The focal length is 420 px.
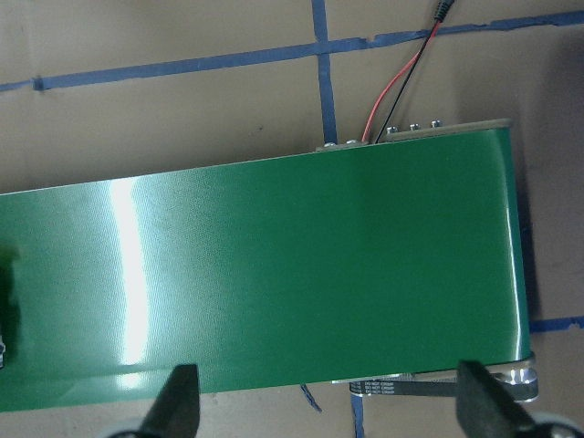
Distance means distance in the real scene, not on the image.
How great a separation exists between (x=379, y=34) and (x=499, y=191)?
15.7 centimetres

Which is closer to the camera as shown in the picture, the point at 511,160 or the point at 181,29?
the point at 511,160

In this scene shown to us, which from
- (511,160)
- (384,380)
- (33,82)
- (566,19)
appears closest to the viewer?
(511,160)

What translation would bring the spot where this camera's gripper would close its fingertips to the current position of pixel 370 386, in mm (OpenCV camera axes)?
(42, 61, 140)

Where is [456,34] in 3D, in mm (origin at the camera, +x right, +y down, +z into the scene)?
(127, -144, 329)

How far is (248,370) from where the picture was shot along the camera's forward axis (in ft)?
0.920

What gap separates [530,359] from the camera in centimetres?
26.9

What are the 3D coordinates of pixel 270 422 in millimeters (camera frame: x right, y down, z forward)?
(-20, 172, 359)

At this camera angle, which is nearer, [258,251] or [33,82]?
[258,251]

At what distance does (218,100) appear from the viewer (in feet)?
1.124

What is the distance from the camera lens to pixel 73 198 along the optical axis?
0.923 ft

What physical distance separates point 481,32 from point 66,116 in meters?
0.340

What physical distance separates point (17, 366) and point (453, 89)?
377 mm

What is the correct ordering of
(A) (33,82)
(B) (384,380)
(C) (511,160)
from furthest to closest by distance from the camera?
(A) (33,82)
(B) (384,380)
(C) (511,160)

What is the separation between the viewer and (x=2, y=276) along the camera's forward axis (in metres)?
0.288

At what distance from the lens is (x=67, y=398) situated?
0.288 m

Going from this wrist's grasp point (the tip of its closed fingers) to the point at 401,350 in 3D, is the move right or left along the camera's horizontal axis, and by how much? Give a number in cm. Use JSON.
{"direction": "right", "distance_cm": 5.8}

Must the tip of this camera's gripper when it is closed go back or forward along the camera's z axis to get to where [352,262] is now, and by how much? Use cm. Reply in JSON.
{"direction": "forward", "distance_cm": 11.4}

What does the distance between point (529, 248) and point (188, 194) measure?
26.6cm

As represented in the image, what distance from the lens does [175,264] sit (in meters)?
0.281

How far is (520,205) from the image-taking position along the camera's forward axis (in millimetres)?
335

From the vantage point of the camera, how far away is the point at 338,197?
0.892 ft

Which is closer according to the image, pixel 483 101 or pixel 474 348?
pixel 474 348

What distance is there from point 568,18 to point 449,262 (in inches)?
8.67

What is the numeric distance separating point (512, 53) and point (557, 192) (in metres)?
0.114

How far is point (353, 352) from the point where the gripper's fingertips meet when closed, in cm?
12.3

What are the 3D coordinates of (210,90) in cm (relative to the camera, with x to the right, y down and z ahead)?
(-6.7, -10.4, 34.3)
